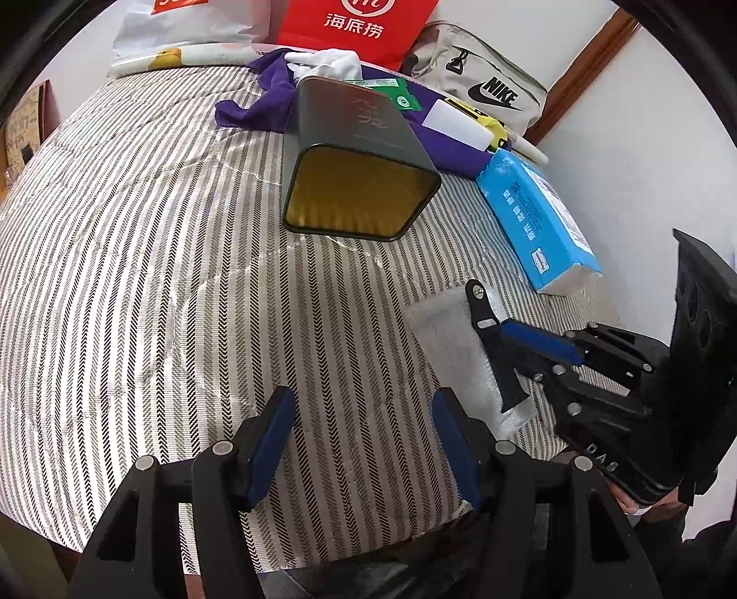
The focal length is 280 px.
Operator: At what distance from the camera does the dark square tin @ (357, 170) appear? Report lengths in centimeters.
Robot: Approximately 13 cm.
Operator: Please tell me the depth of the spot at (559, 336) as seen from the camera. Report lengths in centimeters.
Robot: Looks like 14 cm.
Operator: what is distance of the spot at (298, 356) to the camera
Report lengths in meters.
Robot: It's roughly 0.13 m from the lens.
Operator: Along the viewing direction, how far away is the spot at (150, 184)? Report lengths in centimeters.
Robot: Maybe 13 cm.
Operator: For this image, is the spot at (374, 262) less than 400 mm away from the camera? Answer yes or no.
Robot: yes
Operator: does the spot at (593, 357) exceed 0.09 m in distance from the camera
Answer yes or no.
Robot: yes
